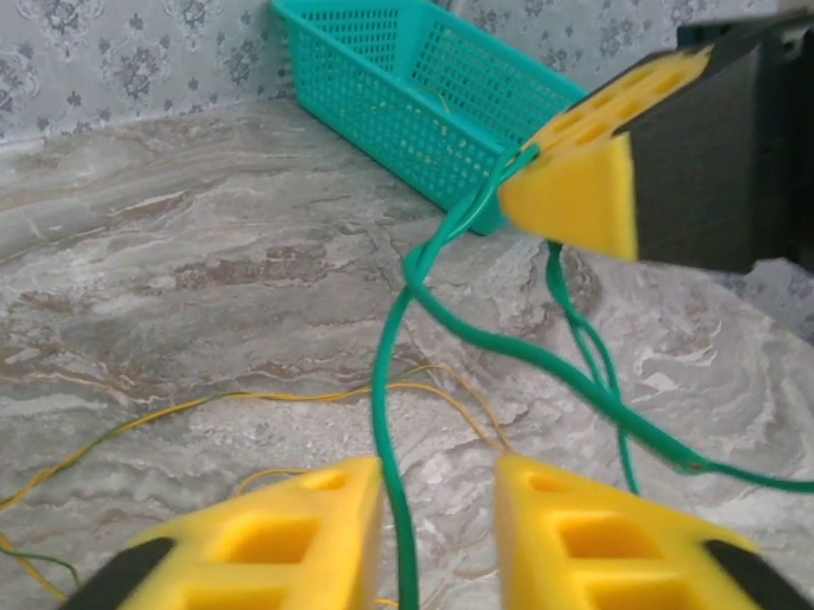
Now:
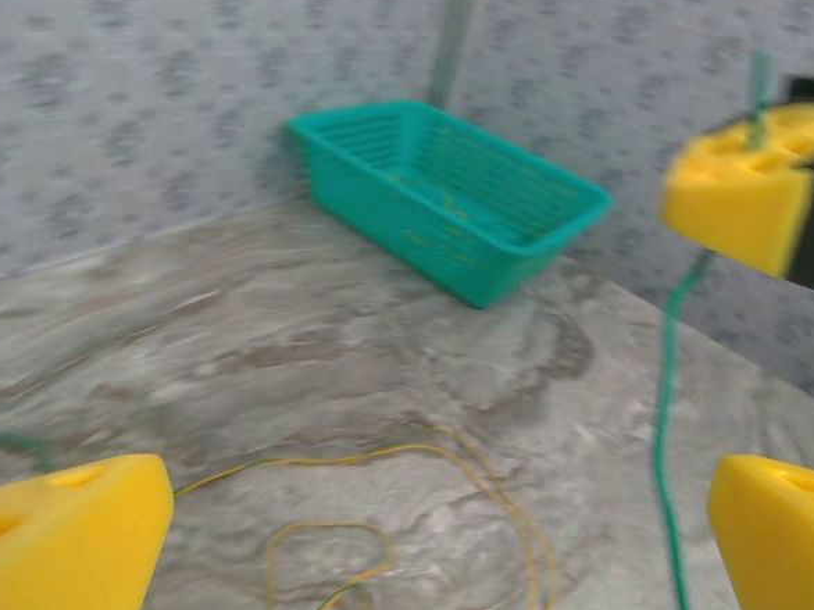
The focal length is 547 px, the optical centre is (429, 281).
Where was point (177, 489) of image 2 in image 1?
[120, 424]
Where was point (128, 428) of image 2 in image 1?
[62, 347]
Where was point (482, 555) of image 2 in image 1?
[483, 511]
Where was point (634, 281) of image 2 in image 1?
hidden
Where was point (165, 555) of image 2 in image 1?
[103, 502]
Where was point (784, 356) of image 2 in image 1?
[793, 309]
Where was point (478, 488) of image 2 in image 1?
[478, 435]
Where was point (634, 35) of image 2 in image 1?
out of view
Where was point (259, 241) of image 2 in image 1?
[231, 140]
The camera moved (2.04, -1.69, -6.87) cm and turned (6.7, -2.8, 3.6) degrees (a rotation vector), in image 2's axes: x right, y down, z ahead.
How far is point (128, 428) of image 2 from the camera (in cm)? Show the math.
Same point in image 1: (62, 347)
Lens distortion: small
With the camera's turn undone = (62, 347) rotated by (-6.7, 2.8, -3.6) degrees = (98, 432)
Shift in x = 98 - 128 = -30 px
Pixels from centre = 98 - 429 = -331 px
Depth = (focal length * move right - pixels from centre * move ahead) / shift = (547 * 2.04 - (-331) * (-6.87)) / (-30) = (1115.88 - 2273.97) / (-30) = -1158.09 / (-30) = 38.6 cm
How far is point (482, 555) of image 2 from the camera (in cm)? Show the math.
Same point in image 1: (483, 511)
Lens distortion: small
With the camera's turn undone = (483, 511) rotated by (-6.7, 2.8, -3.6) degrees = (532, 587)
Shift in x = 532 - 482 = 50 px
Pixels from centre = 532 - 429 = 103 px
Depth = (focal length * move right - pixels from centre * move ahead) / shift = (547 * 2.04 - 103 * (-6.87)) / 50 = (1115.88 - (-707.61)) / 50 = 1823.49 / 50 = 36.5 cm
